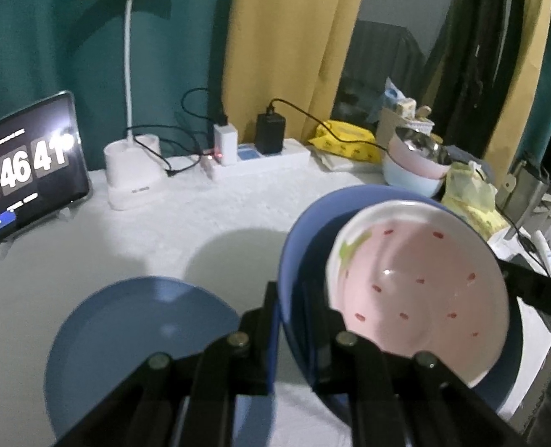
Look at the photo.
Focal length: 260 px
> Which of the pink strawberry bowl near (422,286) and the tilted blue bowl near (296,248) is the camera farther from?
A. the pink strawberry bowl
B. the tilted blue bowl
A
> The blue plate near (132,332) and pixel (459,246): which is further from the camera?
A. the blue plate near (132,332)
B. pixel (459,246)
A
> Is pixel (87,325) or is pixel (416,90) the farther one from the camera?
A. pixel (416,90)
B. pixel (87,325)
A
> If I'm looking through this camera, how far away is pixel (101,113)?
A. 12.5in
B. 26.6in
A
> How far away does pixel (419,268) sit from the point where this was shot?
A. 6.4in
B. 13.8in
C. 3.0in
A
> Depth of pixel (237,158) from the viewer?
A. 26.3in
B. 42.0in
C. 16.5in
C
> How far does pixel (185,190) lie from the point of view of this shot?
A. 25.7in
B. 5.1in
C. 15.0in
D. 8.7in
C
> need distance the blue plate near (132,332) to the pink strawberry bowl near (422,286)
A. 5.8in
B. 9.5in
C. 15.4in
B
